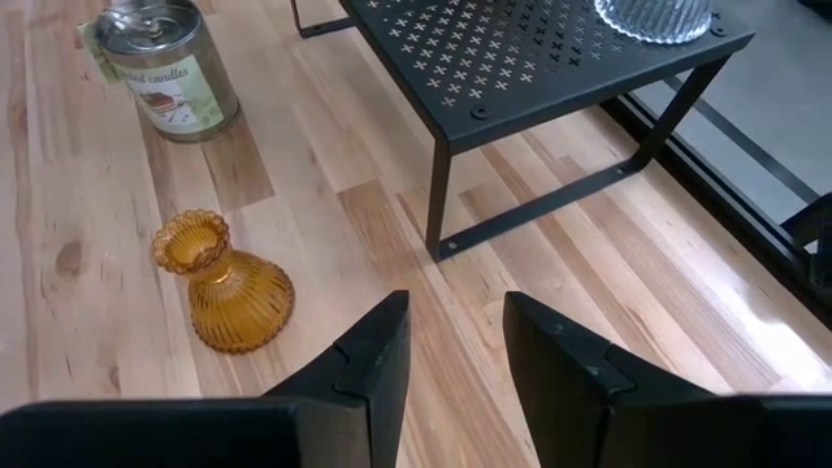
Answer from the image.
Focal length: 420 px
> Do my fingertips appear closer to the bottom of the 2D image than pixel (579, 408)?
No.
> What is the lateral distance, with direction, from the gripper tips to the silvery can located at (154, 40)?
Left by 21 cm.
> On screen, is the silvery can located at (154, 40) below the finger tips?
No.
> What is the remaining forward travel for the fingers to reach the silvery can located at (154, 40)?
Around 24 cm.
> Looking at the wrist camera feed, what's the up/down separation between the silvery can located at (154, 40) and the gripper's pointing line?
Up by 8 cm.
